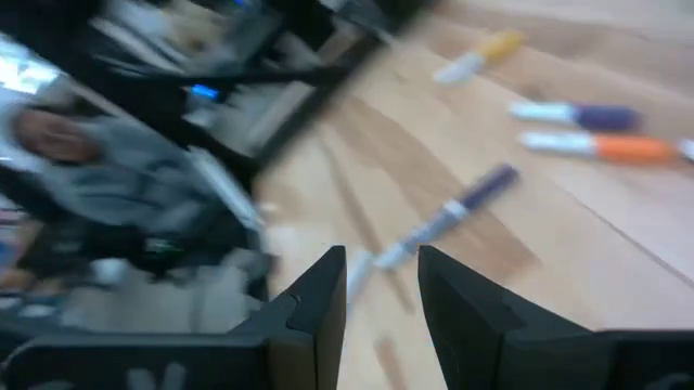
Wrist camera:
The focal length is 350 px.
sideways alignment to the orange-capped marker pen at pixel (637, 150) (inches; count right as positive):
6.4
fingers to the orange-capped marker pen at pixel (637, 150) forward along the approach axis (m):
0.111
